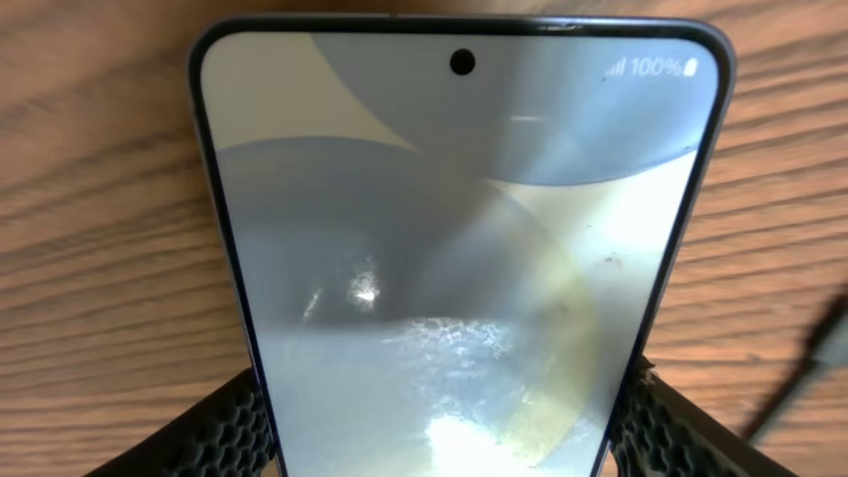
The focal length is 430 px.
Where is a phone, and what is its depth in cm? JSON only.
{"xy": [455, 159], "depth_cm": 6.6}
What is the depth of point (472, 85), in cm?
6.2
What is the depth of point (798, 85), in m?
0.098
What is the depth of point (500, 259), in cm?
7.4
